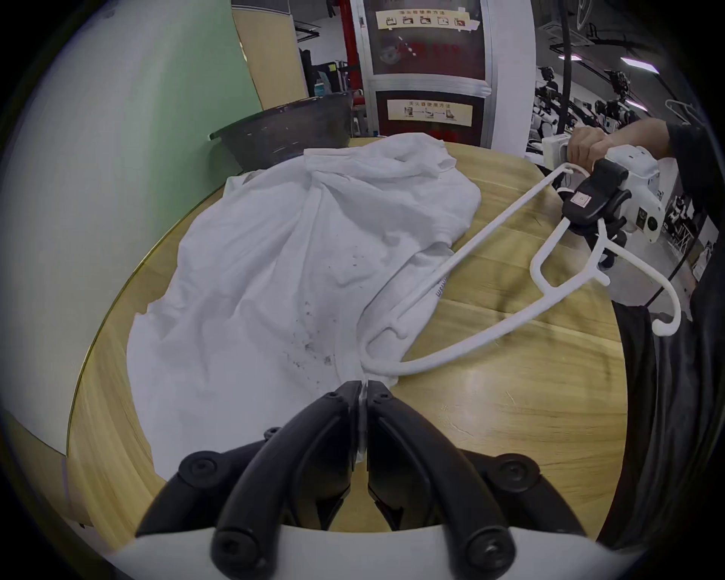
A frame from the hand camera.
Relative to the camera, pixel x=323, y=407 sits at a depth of 7.8 cm.
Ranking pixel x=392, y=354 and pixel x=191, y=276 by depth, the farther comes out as pixel x=191, y=276.
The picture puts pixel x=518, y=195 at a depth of 27.0 cm.
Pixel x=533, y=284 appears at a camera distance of 16.6 cm.
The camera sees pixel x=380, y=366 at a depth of 13.6 cm.
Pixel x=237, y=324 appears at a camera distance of 16.7 cm.
